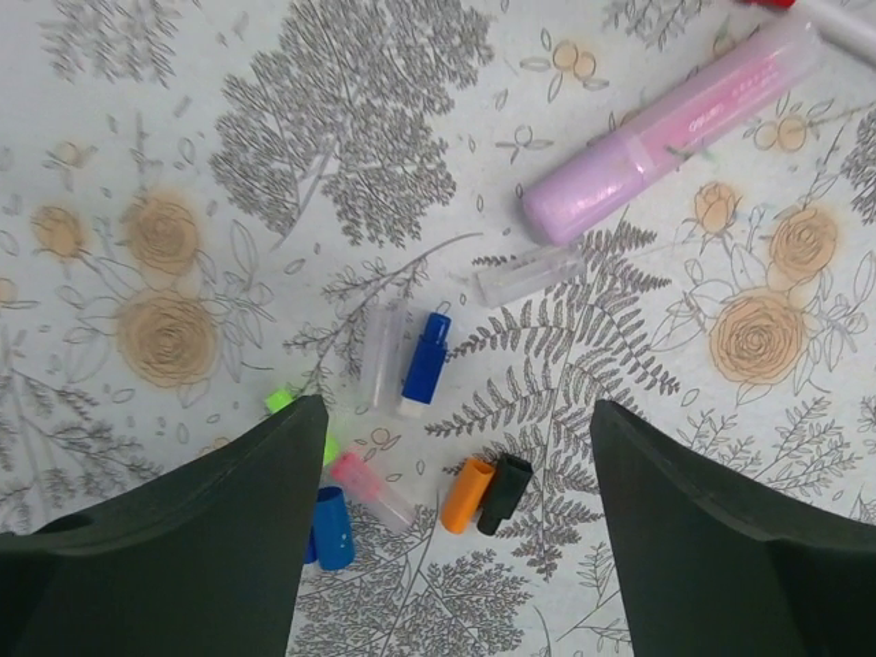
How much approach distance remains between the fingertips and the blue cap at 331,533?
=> About 10 mm.
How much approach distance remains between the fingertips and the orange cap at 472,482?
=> About 26 mm.
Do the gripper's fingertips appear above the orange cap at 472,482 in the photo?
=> Yes.
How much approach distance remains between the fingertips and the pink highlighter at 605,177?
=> About 93 mm.
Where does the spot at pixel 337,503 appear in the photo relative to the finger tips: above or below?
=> Below.
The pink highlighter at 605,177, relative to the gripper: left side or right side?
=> Right.
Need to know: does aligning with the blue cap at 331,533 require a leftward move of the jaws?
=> Yes.
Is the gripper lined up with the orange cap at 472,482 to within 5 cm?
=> No.
